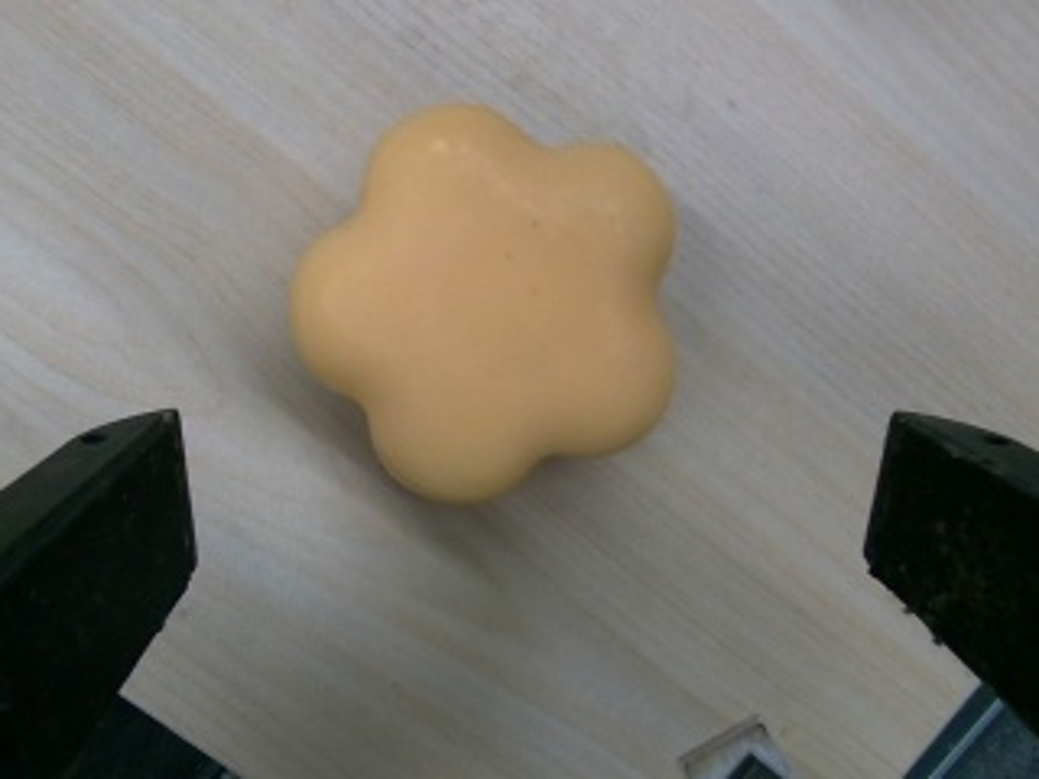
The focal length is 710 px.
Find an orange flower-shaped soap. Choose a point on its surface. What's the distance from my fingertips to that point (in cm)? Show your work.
Where the fingertips would meet: at (522, 430), depth: about 11.2 cm
Orange flower-shaped soap: at (475, 296), depth: about 10.6 cm
Ahead = object depth - fingertip depth = 10.6 - 11.2 = -0.6 cm
Right of the fingertips: about -0.7 cm
Down from the fingertips: about -2.0 cm
Distance = sqrt(ahead^2 + right^2 + down^2) = sqrt((-0.6)^2 + (-0.7)^2 + (-2.0)^2) = 2.2 cm
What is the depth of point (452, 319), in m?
0.106
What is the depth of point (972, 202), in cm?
14.5
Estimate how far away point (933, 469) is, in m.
0.080
